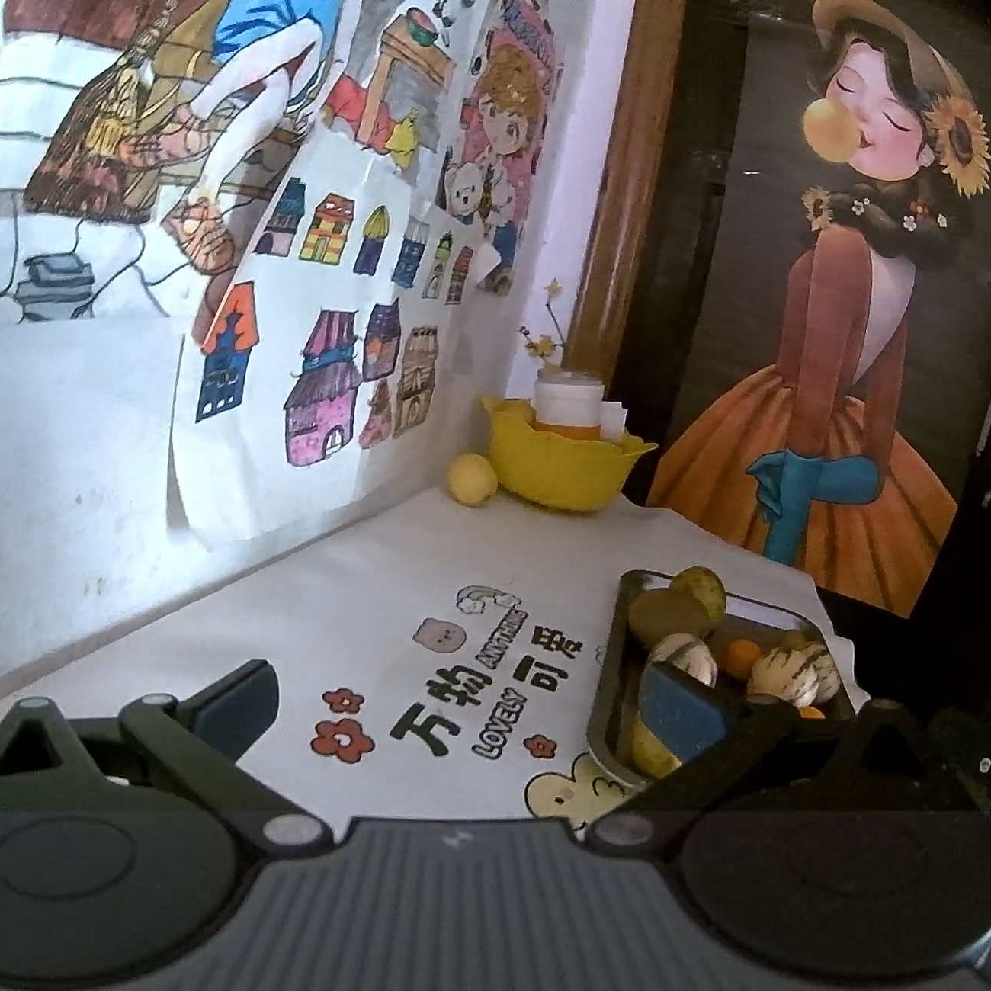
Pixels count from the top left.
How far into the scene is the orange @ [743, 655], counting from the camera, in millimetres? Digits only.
376
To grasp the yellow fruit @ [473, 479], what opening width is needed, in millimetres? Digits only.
56
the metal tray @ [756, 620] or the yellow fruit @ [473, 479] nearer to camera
metal tray
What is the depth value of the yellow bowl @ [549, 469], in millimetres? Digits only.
616
